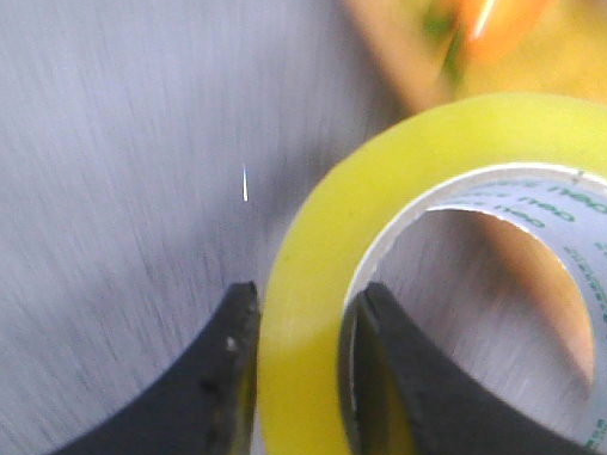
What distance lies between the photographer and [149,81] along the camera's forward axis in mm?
278

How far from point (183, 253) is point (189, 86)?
0.083 m

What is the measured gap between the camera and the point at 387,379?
8.2 centimetres

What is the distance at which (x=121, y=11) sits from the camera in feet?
0.936

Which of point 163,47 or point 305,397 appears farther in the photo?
point 163,47

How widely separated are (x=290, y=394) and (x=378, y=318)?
27 millimetres

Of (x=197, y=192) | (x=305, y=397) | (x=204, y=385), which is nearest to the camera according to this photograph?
(x=204, y=385)

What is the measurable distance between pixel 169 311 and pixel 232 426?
0.193 meters

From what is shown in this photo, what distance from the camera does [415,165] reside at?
11.1 cm

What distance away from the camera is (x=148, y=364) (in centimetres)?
24.4

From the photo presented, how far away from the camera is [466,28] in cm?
28.1

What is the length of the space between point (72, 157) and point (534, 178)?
0.210 m

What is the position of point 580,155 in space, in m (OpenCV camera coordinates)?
(0.052, -0.013, 0.110)

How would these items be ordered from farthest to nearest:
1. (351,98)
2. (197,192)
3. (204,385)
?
(351,98)
(197,192)
(204,385)

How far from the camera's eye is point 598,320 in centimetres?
15.6

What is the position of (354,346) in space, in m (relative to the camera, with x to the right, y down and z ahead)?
(0.008, 0.018, 0.089)

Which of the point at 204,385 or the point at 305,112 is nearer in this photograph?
the point at 204,385

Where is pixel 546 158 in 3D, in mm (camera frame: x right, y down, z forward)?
(46, -13, 110)

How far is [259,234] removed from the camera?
10.57 inches

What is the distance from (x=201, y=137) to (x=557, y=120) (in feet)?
0.630

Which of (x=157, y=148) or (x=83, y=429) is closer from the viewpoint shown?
(x=83, y=429)

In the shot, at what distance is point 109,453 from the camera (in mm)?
60
